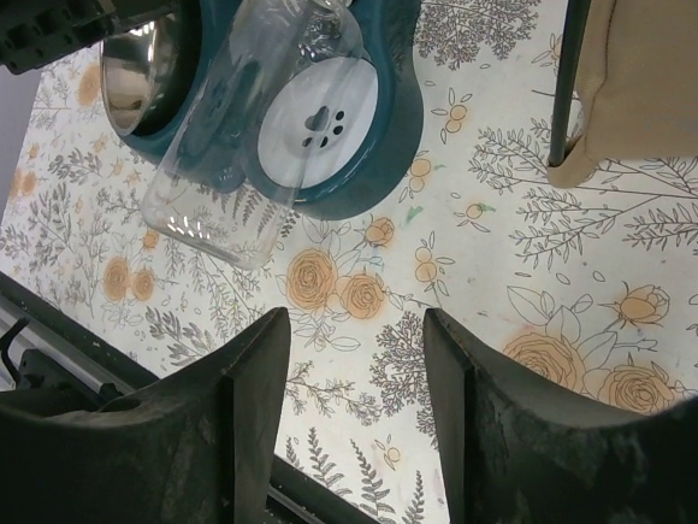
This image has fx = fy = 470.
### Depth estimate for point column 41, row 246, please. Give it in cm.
about 50.2 centimetres

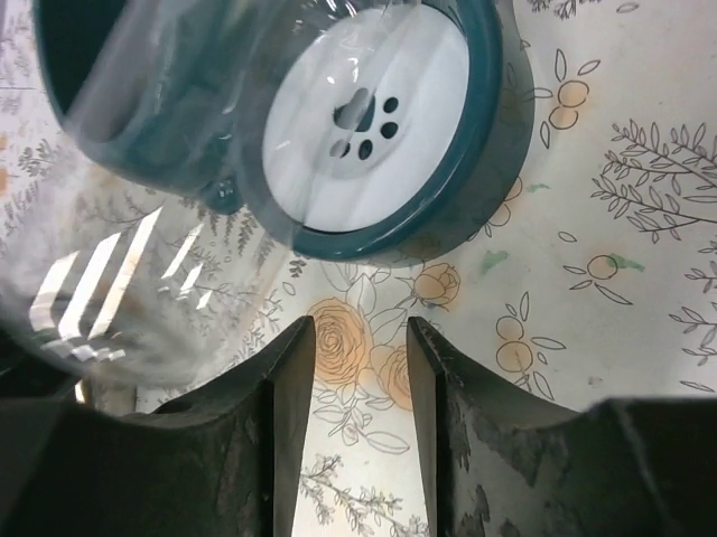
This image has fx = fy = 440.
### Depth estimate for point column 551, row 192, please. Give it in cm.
about 14.9 centimetres

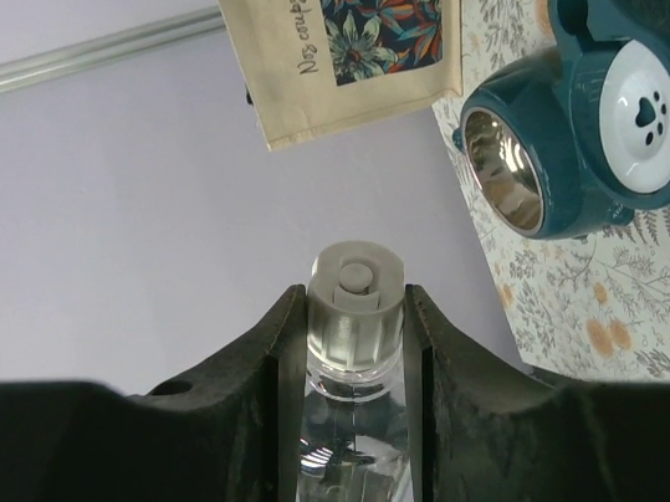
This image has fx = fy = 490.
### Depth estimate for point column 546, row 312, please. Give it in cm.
about 56.6 centimetres

